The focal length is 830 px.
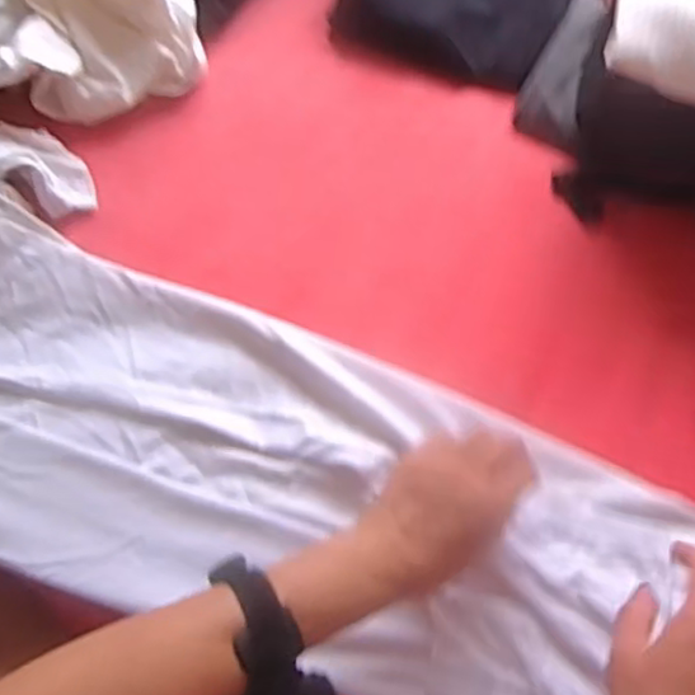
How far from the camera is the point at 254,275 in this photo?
0.710 meters

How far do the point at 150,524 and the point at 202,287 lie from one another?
20.7 centimetres

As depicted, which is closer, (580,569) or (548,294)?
(580,569)

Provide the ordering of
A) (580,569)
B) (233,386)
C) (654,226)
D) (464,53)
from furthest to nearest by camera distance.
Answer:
(464,53), (654,226), (233,386), (580,569)

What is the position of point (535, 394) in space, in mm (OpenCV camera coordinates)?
(151, 38, 661)

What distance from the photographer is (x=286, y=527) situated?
0.600 m

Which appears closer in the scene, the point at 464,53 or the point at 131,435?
the point at 131,435

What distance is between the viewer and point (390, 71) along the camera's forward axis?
31.57 inches

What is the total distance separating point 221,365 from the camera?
0.651 metres

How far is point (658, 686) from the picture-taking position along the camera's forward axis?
444mm

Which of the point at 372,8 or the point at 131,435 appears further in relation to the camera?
the point at 372,8

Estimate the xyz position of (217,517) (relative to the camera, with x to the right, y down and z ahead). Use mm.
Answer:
(-95, 125, 604)

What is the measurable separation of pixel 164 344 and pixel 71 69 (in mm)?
260

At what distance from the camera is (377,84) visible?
0.798 metres

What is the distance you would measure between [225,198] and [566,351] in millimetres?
327

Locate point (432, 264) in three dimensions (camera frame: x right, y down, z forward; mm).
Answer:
(74, -71, 715)

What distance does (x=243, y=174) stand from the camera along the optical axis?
756 mm

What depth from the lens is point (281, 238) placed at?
0.729 metres

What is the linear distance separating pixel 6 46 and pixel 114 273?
0.201m

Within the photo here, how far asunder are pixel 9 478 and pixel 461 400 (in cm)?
34.0

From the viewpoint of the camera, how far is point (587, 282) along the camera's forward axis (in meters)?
0.703

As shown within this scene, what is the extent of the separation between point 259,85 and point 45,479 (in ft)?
1.369

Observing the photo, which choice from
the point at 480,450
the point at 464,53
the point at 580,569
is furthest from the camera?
the point at 464,53
